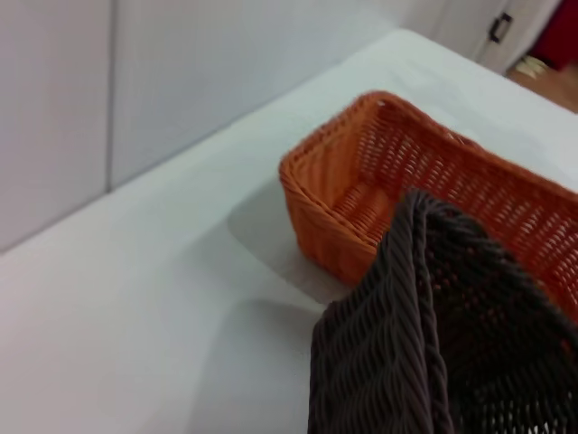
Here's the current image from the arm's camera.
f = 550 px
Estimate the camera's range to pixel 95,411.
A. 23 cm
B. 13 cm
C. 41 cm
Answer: C
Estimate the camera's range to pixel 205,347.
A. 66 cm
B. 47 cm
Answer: B
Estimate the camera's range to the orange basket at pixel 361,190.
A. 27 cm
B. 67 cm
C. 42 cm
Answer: B
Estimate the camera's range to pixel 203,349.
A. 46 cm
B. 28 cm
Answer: A
